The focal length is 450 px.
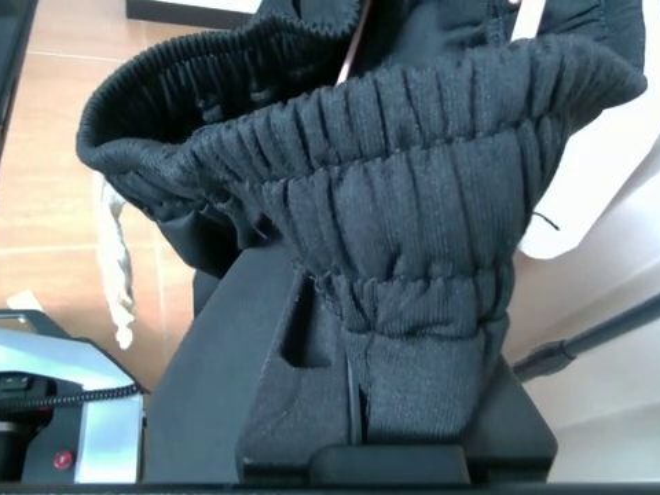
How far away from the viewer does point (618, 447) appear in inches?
35.04

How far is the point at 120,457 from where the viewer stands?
0.804 meters

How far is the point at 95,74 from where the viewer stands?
1533mm

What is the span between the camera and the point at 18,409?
790mm

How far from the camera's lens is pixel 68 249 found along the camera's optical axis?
3.892ft

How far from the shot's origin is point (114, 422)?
2.711 feet

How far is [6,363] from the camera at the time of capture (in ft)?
2.688

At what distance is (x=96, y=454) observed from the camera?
2.605 ft

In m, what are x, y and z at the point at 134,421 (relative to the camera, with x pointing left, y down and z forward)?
(0.367, 0.327, 0.834)

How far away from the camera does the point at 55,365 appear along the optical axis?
33.21 inches
